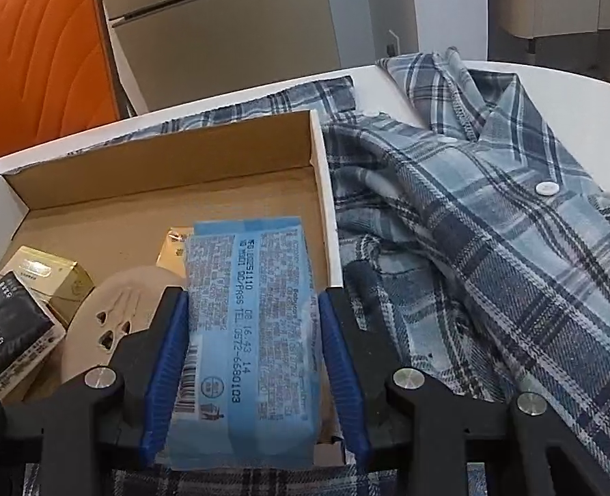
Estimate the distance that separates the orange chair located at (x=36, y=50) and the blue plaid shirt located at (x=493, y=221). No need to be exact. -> 49 cm
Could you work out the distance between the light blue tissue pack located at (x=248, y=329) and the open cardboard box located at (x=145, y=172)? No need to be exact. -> 19 cm
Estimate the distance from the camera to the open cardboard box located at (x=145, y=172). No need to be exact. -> 26 cm
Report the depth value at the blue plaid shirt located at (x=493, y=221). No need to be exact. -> 17 cm
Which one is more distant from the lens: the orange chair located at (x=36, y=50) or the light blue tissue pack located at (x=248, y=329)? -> the orange chair
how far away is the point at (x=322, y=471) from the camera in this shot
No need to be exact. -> 14 cm
